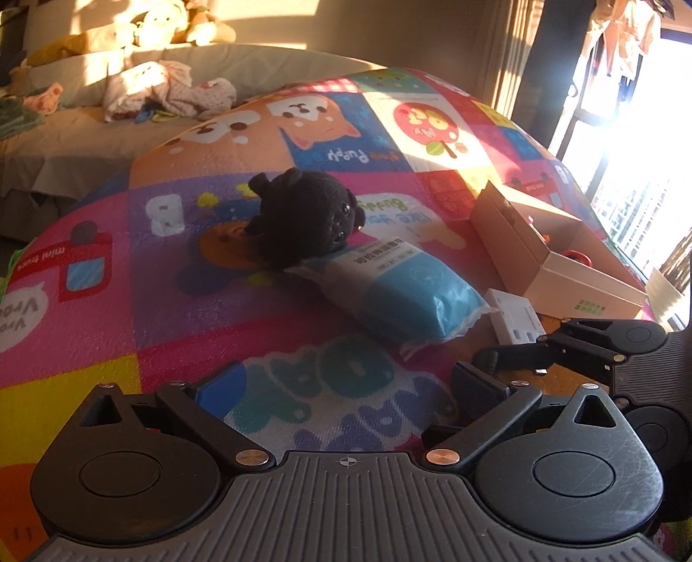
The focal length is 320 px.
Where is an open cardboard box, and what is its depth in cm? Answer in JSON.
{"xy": [575, 263], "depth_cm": 25.2}
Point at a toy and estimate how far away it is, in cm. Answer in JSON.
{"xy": [302, 220], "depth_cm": 22.7}
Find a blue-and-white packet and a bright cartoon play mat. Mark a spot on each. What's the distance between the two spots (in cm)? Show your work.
Blue-and-white packet: at (393, 289), depth ~ 19.4 cm
Bright cartoon play mat: at (181, 311), depth ~ 19.3 cm
Offset across the image ~ 13.8 cm
Depth offset = 19.4 - 19.3 = 0.1 cm
Straight-line distance = sqrt(offset across the image**2 + depth offset**2) = sqrt(13.8**2 + 0.1**2) = 13.8 cm
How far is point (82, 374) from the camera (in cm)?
13.7
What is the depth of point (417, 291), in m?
0.193
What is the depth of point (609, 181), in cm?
210.1
